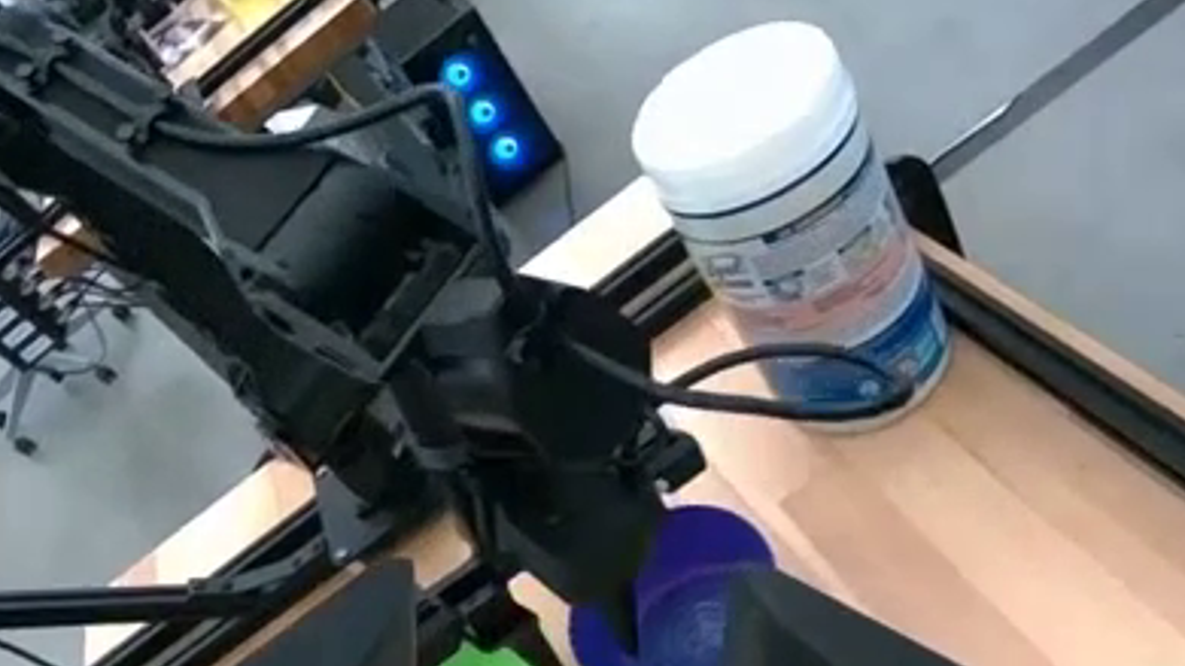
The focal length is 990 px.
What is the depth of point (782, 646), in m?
0.090
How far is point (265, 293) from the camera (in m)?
0.393
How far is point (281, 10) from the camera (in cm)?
190.2
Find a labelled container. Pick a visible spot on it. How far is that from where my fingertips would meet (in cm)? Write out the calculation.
Where the fingertips would meet: pixel (585, 613), depth ≈ 10.9 cm
Labelled container: pixel (752, 138), depth ≈ 45.0 cm
Ahead = object depth - fingertip depth = 45.0 - 10.9 = 34.1 cm
Right of the fingertips ≈ 10.9 cm
Down from the fingertips ≈ -15.8 cm
Distance = sqrt(ahead^2 + right^2 + down^2) = sqrt(34.1^2 + 10.9^2 + (-15.8)^2) = 39.1 cm
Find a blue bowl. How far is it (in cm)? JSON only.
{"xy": [712, 545], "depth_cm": 55.5}
